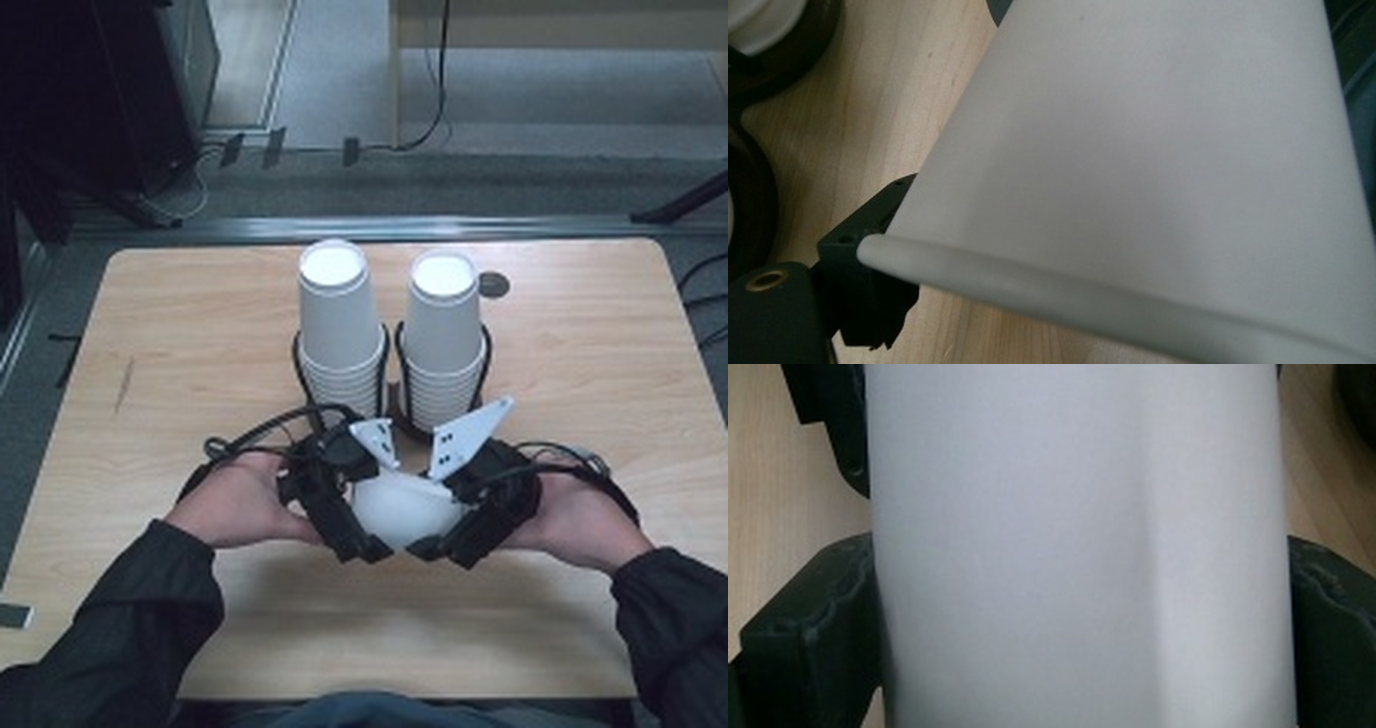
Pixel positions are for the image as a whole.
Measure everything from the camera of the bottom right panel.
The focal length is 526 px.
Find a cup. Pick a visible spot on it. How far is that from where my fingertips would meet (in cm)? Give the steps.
Where the fingertips would meet: pixel (1066, 567), depth ~ 11.2 cm
Cup: pixel (1076, 526), depth ~ 6.5 cm
Forward = object depth - fingertip depth = 6.5 - 11.2 = -4.7 cm
Right of the fingertips ~ -0.3 cm
Down from the fingertips ~ -0.8 cm
Total distance = sqrt(forward**2 + right**2 + down**2) = sqrt((-4.7)**2 + (-0.3)**2 + (-0.8)**2) = 4.8 cm
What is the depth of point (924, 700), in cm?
7.3
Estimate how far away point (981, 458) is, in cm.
6.6
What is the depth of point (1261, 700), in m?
0.072
